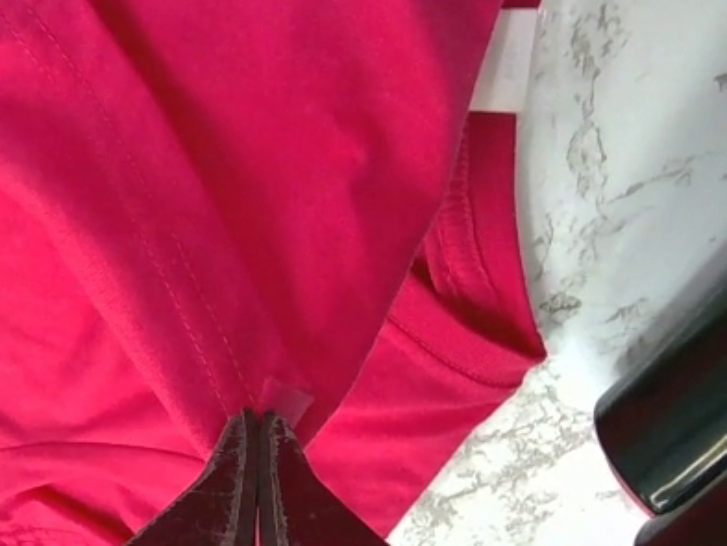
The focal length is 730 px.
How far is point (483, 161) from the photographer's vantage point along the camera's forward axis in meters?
0.226

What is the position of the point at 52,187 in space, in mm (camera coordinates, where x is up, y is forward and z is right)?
(25, 205, -91)

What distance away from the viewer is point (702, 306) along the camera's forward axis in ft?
0.758

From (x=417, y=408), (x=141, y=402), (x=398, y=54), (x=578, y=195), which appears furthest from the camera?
(x=141, y=402)

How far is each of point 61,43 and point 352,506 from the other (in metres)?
0.206

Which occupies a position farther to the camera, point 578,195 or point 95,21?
point 578,195

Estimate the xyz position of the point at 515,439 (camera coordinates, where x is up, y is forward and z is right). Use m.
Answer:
(-0.066, 0.291, 0.059)

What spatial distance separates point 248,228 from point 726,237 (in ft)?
0.491

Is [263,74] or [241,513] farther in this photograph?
[263,74]

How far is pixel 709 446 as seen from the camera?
0.209 metres

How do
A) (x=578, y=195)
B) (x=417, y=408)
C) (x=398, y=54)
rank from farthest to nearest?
(x=417, y=408)
(x=578, y=195)
(x=398, y=54)

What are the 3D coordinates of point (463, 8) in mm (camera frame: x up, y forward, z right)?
(68, 196, 25)

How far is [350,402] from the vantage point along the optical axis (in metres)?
0.270

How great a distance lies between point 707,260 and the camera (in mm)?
247

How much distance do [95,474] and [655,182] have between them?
0.828 feet

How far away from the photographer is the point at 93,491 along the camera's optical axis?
322 mm

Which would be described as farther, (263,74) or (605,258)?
(605,258)

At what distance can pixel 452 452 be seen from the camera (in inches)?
11.01

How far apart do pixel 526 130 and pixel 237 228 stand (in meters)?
0.093

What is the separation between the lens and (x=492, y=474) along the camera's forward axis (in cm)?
30.1

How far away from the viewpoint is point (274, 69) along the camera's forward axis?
0.683 ft

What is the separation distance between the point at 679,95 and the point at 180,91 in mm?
144

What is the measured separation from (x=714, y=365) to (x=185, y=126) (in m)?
0.165
